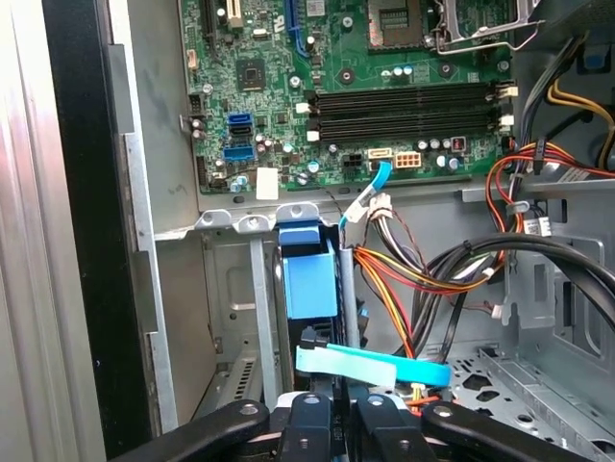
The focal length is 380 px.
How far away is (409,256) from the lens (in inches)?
10.85

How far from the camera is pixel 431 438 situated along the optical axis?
4.06 inches

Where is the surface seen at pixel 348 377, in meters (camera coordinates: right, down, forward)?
(0.016, 0.056, 0.149)

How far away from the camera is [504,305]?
260 millimetres

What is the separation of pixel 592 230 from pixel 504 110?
103mm

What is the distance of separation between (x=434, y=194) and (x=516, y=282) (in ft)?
0.30

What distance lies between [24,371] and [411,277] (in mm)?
328

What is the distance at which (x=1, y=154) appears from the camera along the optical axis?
0.30 metres

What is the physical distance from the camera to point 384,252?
1.002 feet

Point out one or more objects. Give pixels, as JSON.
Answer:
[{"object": "light-blue flat cable", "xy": [375, 367]}]

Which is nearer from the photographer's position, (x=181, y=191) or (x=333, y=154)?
(x=181, y=191)

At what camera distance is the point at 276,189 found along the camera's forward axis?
0.24 m

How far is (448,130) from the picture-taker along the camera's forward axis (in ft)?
0.93

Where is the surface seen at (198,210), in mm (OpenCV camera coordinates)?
(-86, -20, 300)

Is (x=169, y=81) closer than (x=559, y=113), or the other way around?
(x=169, y=81)

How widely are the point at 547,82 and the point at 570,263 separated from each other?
0.14 m

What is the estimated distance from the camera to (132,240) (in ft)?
0.47

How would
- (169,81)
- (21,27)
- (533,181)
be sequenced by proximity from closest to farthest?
(169,81)
(533,181)
(21,27)
